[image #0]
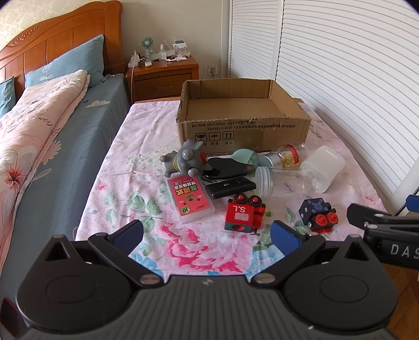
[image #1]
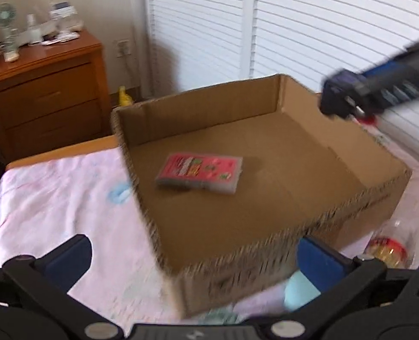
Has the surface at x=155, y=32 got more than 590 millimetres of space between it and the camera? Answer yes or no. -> yes
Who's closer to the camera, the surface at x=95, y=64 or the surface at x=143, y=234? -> the surface at x=143, y=234
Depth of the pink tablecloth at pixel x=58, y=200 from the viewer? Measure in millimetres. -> about 351 millimetres
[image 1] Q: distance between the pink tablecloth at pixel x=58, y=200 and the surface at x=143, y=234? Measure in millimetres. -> about 121 millimetres
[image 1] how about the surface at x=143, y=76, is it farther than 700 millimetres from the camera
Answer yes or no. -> yes
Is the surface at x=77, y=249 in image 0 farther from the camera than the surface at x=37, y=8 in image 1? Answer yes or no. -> no
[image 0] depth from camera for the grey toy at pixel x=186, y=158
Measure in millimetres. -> about 291 millimetres
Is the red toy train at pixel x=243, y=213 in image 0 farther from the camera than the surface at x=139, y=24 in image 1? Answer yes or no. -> no
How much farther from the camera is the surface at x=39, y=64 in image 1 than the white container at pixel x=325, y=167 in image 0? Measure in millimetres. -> 623 millimetres
